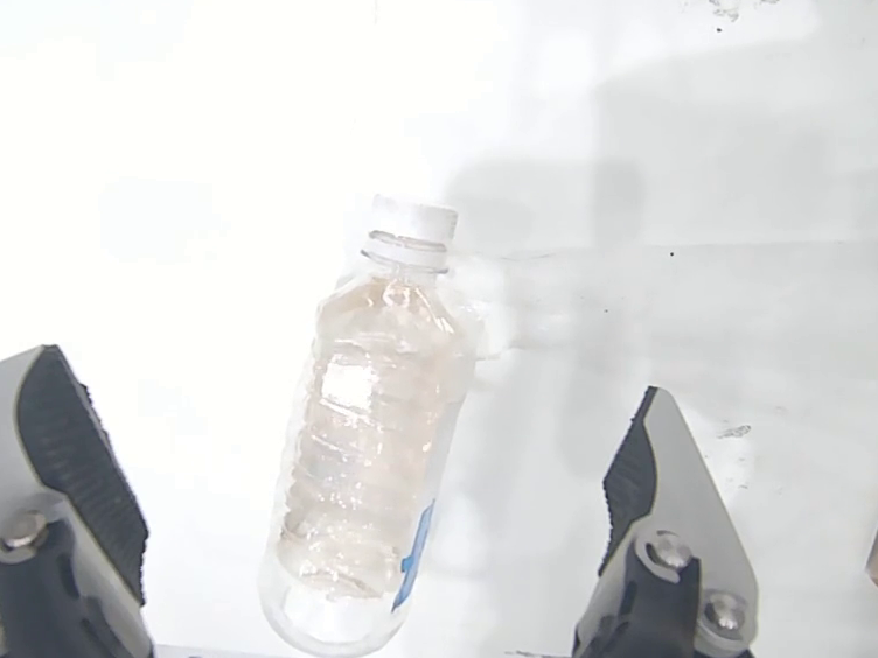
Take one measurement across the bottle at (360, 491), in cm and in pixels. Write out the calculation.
Physical span ≈ 18.3 cm
Endpoints: (324, 656), (425, 205)
Apparent span = sqrt((425 - 324)^2 + (656 - 205)^2) = 462 px
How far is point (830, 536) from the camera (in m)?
0.24
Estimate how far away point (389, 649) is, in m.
0.30
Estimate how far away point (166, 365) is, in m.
0.26
